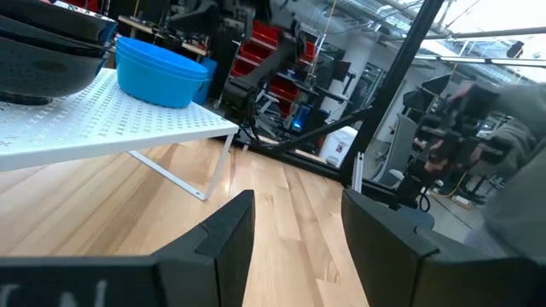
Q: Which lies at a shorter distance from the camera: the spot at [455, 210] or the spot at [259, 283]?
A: The spot at [259, 283].
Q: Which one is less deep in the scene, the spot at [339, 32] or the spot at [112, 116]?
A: The spot at [112, 116].
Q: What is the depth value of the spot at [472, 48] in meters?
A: 4.27 m.
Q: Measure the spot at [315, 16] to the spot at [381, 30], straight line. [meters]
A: 1.11 m.
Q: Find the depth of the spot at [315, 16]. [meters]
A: 4.23 m.
